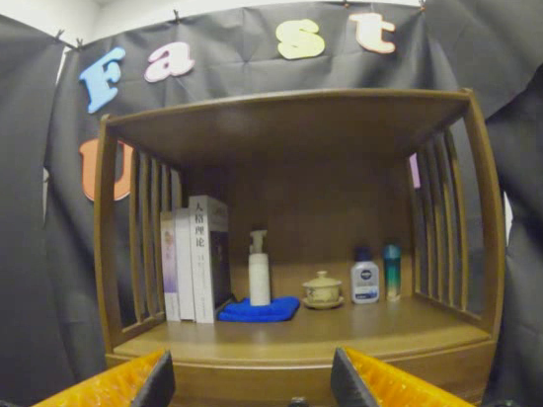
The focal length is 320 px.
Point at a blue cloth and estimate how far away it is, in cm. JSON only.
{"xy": [236, 313], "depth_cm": 57.7}
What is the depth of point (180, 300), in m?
0.57
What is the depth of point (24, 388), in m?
0.78
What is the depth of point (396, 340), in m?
0.40
